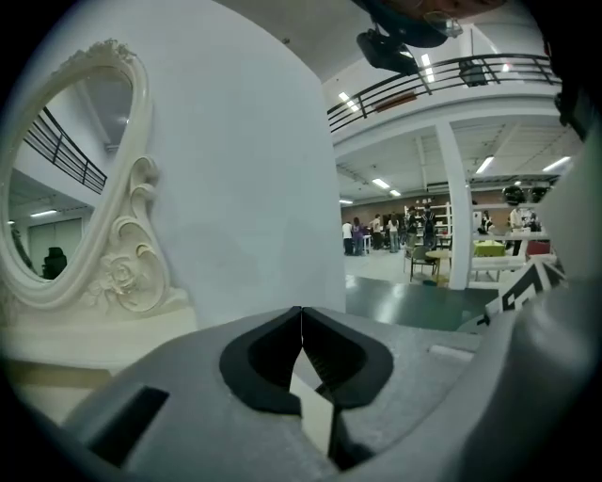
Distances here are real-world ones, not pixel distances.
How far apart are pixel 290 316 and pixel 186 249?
12.39 inches

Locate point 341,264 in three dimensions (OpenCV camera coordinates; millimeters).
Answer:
(206, 120, 679)

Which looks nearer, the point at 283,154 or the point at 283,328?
the point at 283,328

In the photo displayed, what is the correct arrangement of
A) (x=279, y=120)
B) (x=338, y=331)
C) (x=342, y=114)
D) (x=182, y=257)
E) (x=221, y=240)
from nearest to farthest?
(x=338, y=331) → (x=182, y=257) → (x=221, y=240) → (x=279, y=120) → (x=342, y=114)

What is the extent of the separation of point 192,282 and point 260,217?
247mm

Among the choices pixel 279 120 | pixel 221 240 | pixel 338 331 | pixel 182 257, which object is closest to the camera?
pixel 338 331

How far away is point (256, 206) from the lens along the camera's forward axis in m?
0.394

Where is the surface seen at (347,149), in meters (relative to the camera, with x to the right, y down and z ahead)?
(0.945, -1.809, 2.474)

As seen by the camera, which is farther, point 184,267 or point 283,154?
point 283,154

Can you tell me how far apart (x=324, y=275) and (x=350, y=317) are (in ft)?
1.695

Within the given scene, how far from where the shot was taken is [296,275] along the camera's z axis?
487mm

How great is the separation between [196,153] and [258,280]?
37.6cm

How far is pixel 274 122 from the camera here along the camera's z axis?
425mm

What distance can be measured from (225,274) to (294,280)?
0.765 ft

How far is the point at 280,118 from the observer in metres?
0.445

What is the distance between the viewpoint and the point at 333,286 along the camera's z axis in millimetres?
628

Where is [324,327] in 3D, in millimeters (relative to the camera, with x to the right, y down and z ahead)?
(14, 53, 77)

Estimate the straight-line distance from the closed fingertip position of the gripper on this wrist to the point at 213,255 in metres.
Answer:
0.302

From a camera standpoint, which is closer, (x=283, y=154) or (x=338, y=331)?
(x=338, y=331)

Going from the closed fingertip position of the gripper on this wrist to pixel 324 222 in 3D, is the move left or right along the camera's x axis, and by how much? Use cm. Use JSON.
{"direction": "right", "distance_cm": 9.4}

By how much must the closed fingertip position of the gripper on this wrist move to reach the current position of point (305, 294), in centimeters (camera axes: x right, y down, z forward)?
(1.1, 15.0, 39.8)

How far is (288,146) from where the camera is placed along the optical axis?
0.473 metres

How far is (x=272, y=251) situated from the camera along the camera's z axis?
0.428m

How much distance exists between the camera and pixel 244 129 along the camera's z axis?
1.153 ft

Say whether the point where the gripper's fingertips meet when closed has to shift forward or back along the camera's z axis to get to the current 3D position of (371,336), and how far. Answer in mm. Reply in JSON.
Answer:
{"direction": "back", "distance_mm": 51}

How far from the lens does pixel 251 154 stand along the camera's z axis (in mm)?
377

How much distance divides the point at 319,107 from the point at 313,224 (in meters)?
0.696
